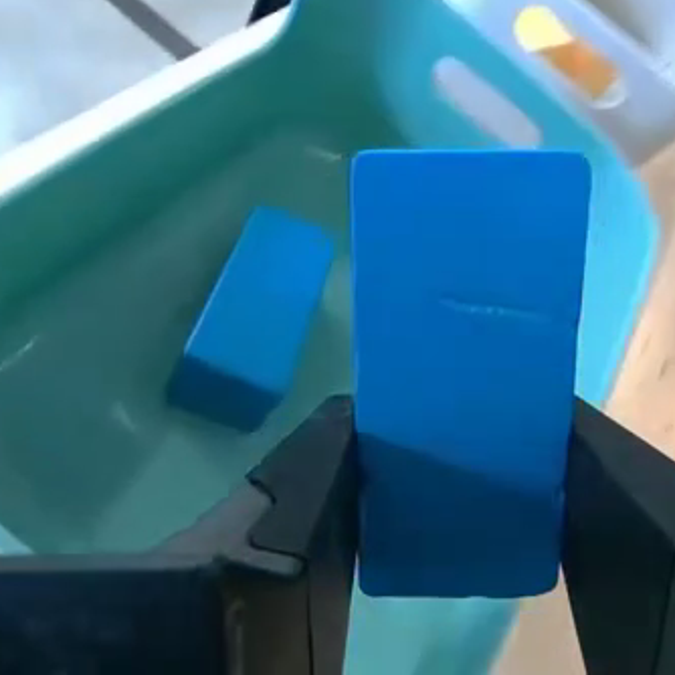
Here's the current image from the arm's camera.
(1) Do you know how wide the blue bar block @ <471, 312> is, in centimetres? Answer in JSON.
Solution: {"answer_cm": 3.0}
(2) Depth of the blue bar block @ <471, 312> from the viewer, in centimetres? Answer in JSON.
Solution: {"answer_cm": 8.6}
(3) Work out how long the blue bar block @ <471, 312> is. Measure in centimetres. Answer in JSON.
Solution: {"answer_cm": 6.3}
